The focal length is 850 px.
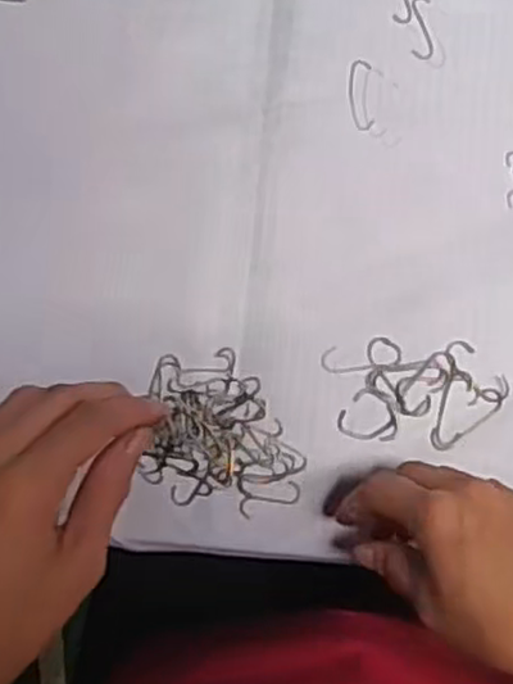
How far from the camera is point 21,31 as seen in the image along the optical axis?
18.41 inches

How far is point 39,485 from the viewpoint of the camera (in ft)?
1.06

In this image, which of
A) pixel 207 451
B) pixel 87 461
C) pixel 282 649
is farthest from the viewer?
pixel 207 451

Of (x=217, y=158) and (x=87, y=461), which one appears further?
(x=217, y=158)

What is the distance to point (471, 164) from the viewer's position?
47.8cm

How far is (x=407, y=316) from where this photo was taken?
1.569 feet

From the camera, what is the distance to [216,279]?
1.557ft

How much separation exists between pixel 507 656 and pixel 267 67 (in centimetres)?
31.9

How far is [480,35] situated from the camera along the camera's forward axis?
18.84 inches

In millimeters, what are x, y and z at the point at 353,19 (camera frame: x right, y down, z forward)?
(56, -187, 472)

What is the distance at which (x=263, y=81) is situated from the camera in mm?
473

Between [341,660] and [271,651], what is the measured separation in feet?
0.11

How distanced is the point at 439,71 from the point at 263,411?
0.722ft

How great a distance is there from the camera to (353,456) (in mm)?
476

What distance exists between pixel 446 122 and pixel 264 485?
0.23 metres

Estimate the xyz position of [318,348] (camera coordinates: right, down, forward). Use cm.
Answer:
(3.5, 0.3, 47.6)

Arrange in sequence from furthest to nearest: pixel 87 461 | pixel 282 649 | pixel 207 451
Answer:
1. pixel 207 451
2. pixel 282 649
3. pixel 87 461

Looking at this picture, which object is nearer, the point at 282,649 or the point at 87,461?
the point at 87,461

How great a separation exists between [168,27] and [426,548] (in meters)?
0.31

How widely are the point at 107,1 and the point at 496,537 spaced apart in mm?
347

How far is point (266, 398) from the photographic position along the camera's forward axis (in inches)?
18.69

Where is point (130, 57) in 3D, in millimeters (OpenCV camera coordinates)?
(-72, -161, 470)

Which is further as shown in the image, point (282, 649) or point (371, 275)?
point (371, 275)
